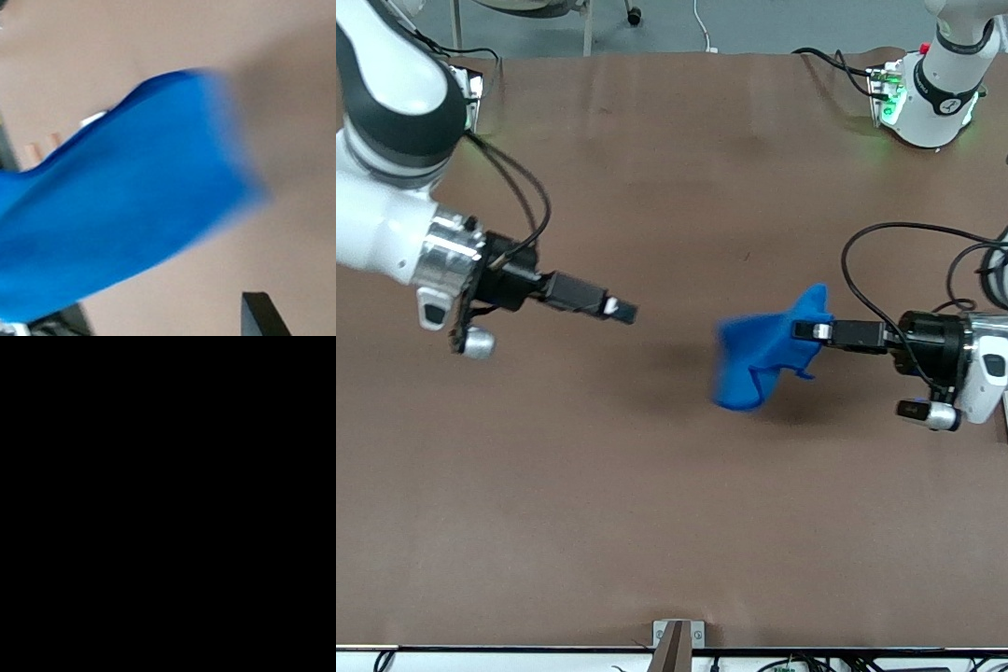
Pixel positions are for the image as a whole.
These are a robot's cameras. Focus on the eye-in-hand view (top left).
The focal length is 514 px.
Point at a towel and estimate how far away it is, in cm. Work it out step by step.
Location: (94, 213)
Opposite edges: (58, 148), (135, 274)
Size in the image = sqrt((135 - 58)**2 + (274 - 148)**2) = 148 px
Real size ~ 10.3 cm
Depth = focal length * real size / size in the image = 514 * 10.3 / 148 = 35.8 cm
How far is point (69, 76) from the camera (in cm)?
93.2
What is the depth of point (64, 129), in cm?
102.8
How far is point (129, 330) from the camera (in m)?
1.096
